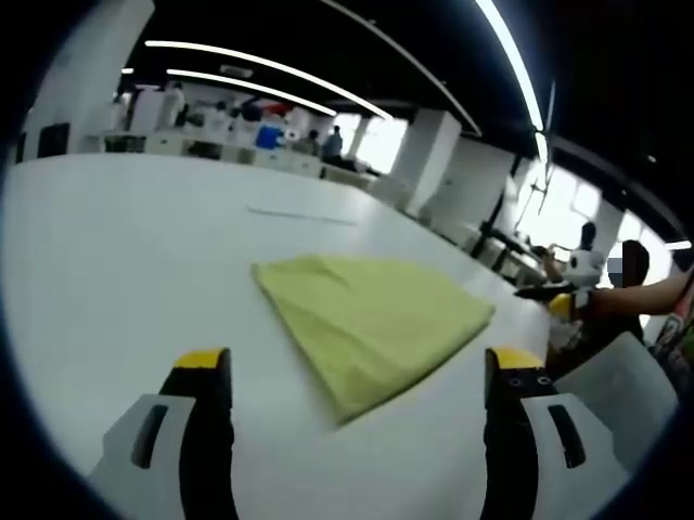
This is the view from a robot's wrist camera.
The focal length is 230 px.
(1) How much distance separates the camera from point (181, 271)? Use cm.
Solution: 20.1 cm.
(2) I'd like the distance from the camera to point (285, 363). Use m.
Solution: 0.166 m.
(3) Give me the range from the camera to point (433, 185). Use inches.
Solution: 170.4 in.
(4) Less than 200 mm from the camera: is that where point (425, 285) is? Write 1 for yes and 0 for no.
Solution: 0
